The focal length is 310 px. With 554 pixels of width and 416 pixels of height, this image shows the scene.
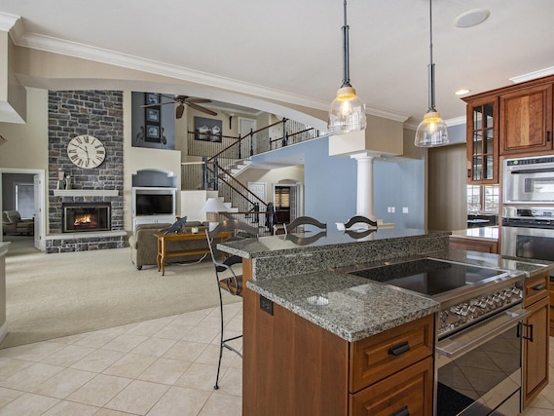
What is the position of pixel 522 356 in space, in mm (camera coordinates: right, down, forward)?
(1345, 813, 1748)

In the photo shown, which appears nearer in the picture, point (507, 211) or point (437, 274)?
point (437, 274)

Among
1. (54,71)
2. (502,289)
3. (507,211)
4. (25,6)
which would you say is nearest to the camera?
(502,289)

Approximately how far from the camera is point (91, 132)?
773 centimetres

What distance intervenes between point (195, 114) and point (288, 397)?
440 inches

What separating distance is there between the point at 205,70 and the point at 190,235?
2946 mm

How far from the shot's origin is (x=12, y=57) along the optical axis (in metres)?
2.42

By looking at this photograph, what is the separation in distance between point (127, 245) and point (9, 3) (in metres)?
6.81

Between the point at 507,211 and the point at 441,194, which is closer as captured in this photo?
the point at 507,211

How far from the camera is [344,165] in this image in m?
6.45

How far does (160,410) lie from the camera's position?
1.85 meters

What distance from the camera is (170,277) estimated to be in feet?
16.2

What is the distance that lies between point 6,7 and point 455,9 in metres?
3.16

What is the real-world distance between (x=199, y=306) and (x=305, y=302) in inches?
110

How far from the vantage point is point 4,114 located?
8.45 feet

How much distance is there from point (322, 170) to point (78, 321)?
17.4 feet

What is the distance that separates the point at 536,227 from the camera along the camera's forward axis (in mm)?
3023

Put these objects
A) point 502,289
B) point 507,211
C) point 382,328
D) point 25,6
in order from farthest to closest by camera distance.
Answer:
point 507,211
point 25,6
point 502,289
point 382,328

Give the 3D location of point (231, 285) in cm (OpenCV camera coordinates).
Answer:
(-30, 51, 201)

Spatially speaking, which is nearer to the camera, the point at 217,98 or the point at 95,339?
the point at 95,339

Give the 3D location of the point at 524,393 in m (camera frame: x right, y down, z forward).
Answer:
(1.40, 1.05, 1.80)

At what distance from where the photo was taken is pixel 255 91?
3.68 metres

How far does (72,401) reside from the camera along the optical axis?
1.90m
